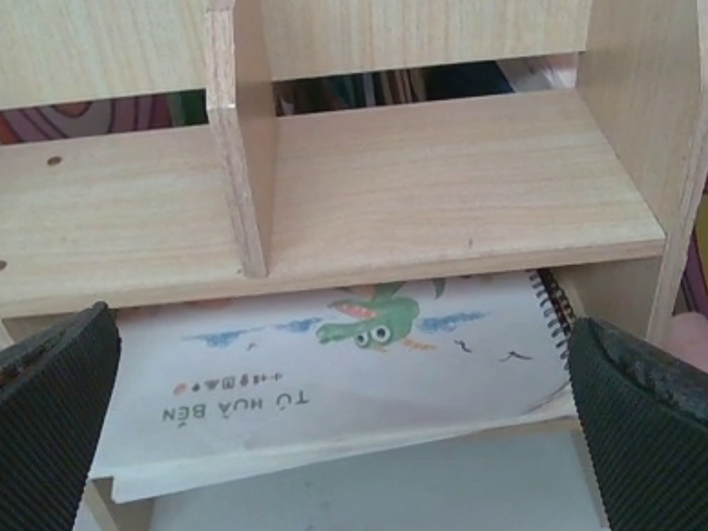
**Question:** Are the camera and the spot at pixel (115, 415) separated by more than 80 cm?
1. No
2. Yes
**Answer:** 1. No

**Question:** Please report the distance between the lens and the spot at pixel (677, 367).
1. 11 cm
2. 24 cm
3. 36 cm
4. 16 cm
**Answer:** 1. 11 cm

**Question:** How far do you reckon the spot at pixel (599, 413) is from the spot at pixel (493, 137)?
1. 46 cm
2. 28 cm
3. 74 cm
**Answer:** 2. 28 cm

